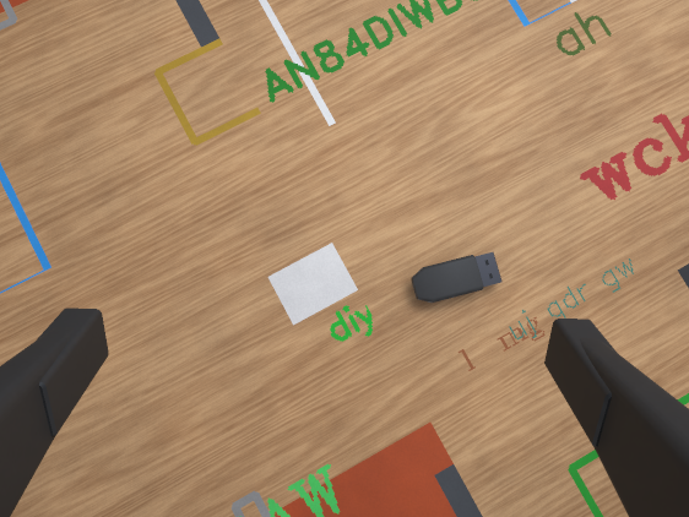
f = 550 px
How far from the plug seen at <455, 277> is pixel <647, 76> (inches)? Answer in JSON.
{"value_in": 5.5}

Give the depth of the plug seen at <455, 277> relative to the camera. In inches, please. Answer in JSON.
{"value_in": 9.6}

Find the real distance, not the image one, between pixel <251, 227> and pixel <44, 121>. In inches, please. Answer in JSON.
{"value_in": 4.2}

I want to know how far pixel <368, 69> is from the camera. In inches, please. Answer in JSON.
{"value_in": 10.3}

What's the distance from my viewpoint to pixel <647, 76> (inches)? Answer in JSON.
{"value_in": 10.6}

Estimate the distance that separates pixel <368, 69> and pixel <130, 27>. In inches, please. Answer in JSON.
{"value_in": 4.5}

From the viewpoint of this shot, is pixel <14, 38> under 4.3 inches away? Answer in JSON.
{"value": false}

